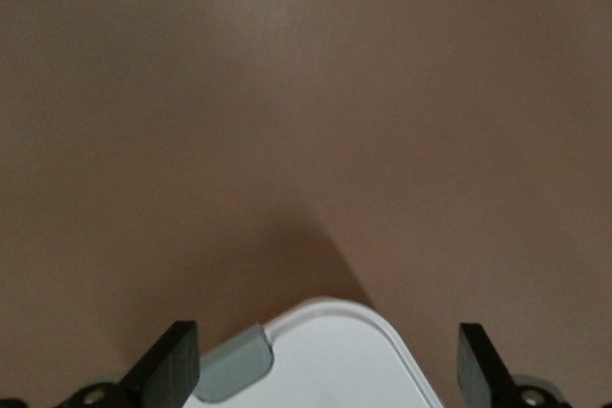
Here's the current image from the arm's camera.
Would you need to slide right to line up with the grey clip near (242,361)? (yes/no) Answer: no
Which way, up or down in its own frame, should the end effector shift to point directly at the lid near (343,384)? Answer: down
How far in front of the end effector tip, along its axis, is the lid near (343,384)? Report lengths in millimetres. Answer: 159 mm
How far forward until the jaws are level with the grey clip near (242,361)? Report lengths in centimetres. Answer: 15.2 cm
